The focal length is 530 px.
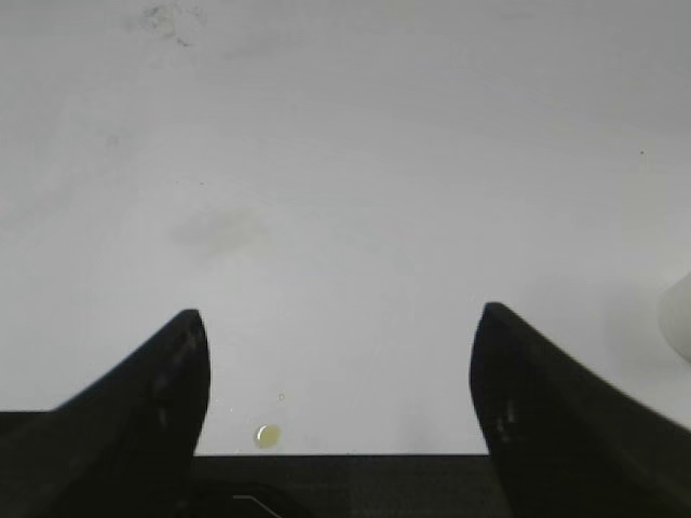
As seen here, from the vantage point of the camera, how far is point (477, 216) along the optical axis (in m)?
0.351

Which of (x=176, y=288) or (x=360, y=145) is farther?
(x=360, y=145)

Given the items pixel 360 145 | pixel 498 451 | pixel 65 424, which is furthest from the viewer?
pixel 360 145

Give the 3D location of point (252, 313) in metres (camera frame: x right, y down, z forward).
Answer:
(-0.060, 0.046, 0.330)

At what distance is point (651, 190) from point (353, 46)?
231mm

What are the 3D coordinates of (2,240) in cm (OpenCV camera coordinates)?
(-22.6, 0.0, 35.0)

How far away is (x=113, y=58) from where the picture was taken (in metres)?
0.399

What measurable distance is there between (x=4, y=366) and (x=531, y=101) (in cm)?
38.4

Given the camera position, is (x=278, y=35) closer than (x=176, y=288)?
No

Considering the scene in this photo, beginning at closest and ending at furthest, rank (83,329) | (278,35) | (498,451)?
(498,451), (83,329), (278,35)

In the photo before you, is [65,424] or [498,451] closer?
[65,424]

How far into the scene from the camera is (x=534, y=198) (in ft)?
1.164

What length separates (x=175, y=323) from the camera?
10.8cm

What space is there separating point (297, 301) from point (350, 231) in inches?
2.27

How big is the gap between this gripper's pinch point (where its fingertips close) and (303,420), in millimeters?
204

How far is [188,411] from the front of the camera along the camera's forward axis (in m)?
0.104

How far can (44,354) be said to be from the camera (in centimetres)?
32.3

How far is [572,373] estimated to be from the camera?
9.0 centimetres

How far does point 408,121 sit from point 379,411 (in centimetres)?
19.8

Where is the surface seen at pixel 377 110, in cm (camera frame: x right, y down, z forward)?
(2.1, -9.2, 38.0)

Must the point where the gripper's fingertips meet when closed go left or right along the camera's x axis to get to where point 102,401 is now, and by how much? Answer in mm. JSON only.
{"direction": "left", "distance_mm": 35}

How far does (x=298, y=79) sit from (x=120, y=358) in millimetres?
226

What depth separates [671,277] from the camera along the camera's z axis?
0.334 m

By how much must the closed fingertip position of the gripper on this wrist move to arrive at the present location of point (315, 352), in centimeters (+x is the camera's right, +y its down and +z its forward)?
(-1.8, 4.3, 20.0)

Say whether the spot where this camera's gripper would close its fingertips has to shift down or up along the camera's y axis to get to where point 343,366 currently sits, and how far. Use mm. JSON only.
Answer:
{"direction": "down", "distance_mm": 51}

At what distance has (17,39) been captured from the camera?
1.336 ft

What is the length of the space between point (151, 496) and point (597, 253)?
1.051ft
